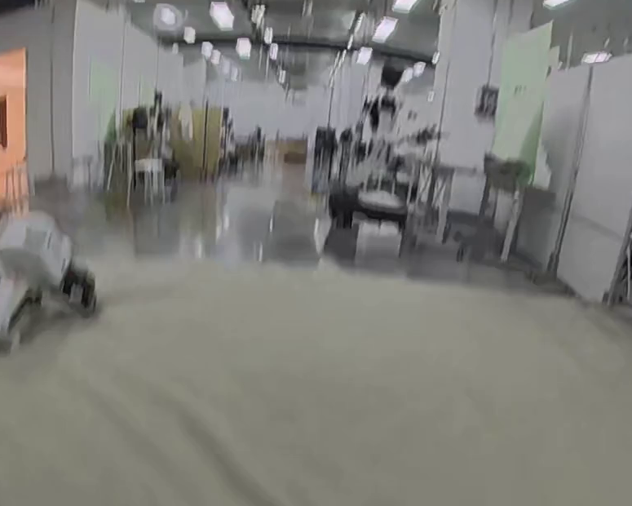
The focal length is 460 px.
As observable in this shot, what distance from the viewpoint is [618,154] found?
8.671ft

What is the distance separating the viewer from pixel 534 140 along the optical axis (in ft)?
11.838

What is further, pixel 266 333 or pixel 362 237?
pixel 362 237

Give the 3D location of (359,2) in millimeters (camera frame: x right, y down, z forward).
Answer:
(718, -4021, 6851)

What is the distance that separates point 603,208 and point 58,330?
318.0cm

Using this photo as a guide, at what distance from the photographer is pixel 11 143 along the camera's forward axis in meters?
5.869

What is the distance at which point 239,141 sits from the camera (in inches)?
272.00

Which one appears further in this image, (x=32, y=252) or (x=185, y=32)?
(x=185, y=32)

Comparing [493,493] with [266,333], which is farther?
[266,333]

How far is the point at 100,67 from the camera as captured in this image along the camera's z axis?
6138 mm

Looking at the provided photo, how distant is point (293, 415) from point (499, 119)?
4.471 metres

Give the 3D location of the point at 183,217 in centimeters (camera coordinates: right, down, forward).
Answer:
(-126.4, -38.4, 444.4)

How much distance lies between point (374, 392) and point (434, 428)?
0.094 meters

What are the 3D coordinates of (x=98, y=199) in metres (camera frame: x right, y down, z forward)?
(-2.641, -0.794, 5.403)

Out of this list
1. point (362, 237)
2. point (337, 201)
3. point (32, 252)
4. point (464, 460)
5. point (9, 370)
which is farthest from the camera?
point (337, 201)

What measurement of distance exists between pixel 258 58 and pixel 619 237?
5837 millimetres

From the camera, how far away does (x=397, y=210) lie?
4.024 meters

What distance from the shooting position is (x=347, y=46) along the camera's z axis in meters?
6.898

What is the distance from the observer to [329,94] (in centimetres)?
694.5

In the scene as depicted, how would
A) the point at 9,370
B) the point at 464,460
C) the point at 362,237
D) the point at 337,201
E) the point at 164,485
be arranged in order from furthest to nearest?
1. the point at 337,201
2. the point at 362,237
3. the point at 9,370
4. the point at 464,460
5. the point at 164,485

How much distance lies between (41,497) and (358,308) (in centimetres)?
62.6

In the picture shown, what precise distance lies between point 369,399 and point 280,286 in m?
0.429

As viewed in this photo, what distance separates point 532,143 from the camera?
3622 millimetres
